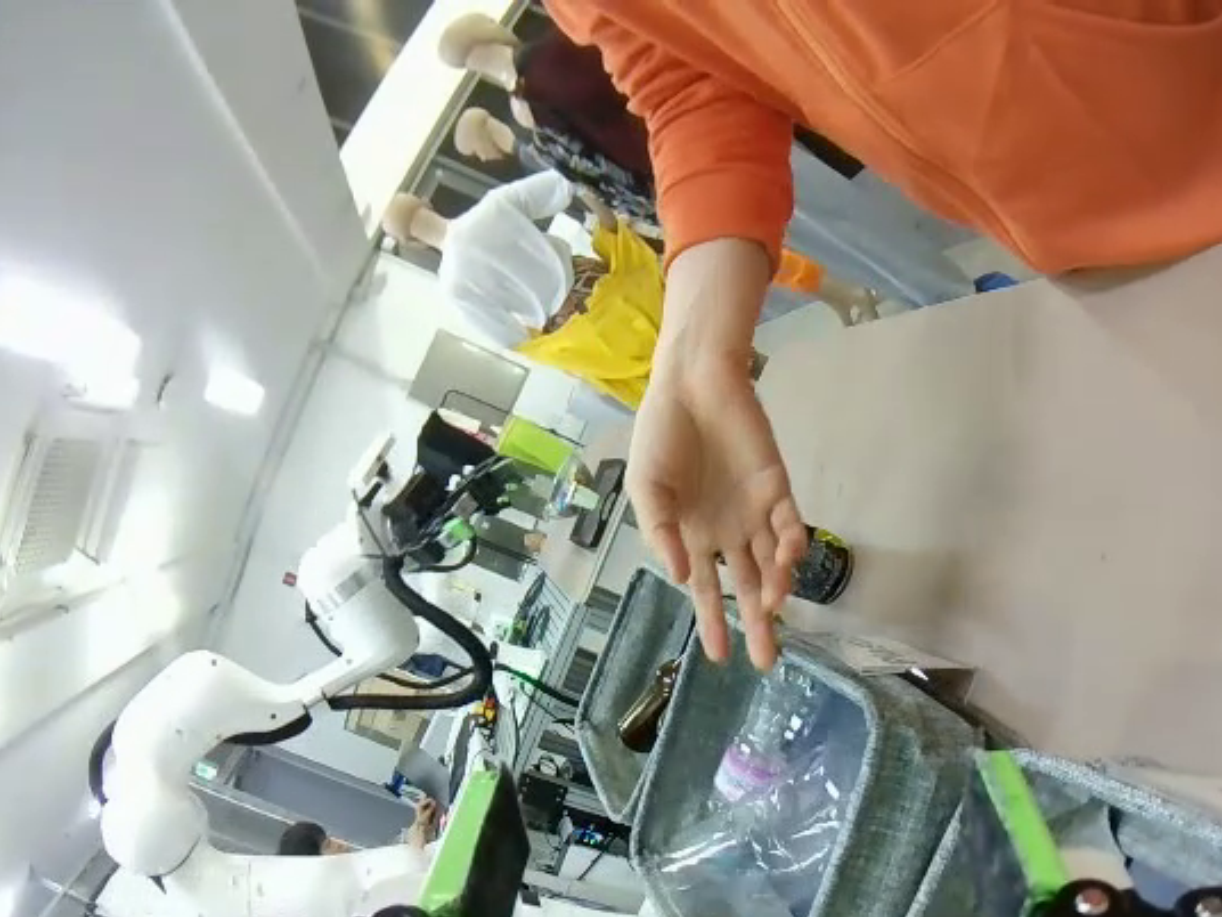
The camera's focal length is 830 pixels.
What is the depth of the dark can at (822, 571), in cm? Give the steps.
Physical span ≈ 5.7 cm
Opposite edges: (813, 600), (834, 535)
Apparent span = √((834 − 813)² + (600 − 535)²) = 68 px
Depth = focal length × physical span ÷ apparent span = 830 × 5.7 ÷ 68 = 69.6 cm
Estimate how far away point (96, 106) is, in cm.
158.1
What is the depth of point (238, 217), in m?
2.882
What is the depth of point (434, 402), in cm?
534.8
